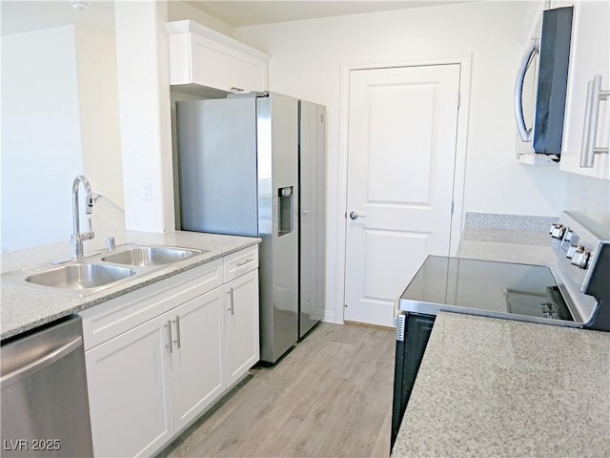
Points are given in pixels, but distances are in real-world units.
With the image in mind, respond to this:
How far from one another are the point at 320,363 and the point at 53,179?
9.82ft

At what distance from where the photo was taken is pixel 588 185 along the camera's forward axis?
2.06 meters

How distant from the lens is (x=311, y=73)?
11.3 ft

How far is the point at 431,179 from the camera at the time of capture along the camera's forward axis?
3201 millimetres

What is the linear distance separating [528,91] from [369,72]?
176 cm

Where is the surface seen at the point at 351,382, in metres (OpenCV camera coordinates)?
(0.29, 0.95, 2.67)

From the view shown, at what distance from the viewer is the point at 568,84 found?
1.15m

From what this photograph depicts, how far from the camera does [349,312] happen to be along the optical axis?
3.60 metres

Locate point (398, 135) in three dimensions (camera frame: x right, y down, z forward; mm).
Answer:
(707, -700, 3248)

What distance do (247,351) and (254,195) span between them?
37.4 inches

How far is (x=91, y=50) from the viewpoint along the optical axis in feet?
12.5

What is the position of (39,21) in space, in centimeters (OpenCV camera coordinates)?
(-216, -168, 350)

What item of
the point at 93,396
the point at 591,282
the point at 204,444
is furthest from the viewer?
the point at 204,444

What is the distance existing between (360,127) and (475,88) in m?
0.85

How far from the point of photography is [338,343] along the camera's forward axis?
10.6 feet

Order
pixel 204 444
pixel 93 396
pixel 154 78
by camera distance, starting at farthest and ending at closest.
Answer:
pixel 154 78
pixel 204 444
pixel 93 396

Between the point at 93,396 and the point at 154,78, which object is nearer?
the point at 93,396

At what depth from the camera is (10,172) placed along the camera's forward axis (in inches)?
165

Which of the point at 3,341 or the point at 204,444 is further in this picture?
the point at 204,444

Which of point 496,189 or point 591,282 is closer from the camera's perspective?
point 591,282

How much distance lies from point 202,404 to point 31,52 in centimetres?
359

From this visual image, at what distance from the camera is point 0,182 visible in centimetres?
425

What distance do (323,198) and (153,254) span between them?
5.04ft
